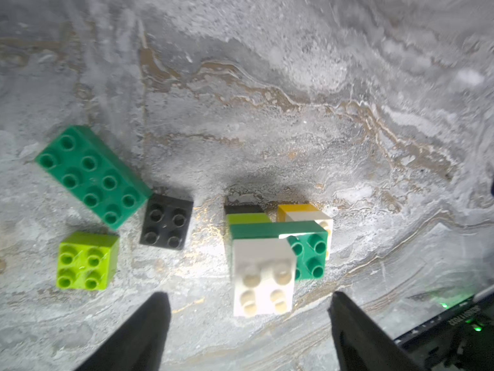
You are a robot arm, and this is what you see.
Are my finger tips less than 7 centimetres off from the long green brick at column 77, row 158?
no
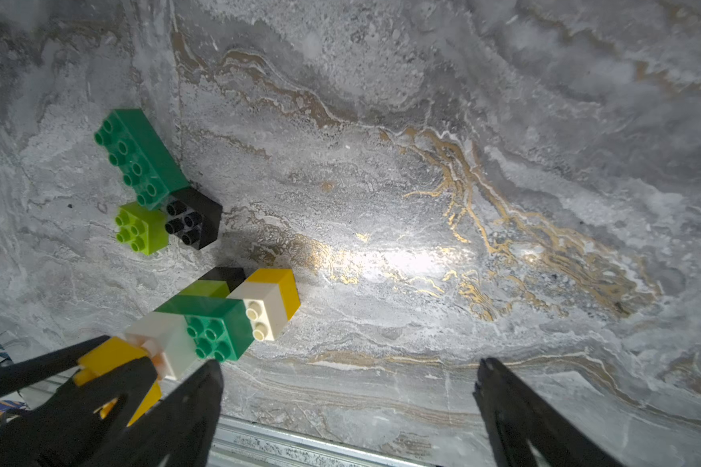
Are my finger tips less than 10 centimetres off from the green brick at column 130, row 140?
no
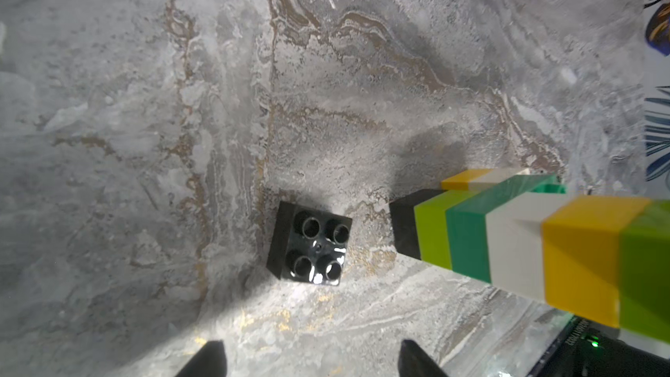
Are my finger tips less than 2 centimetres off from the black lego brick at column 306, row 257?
no
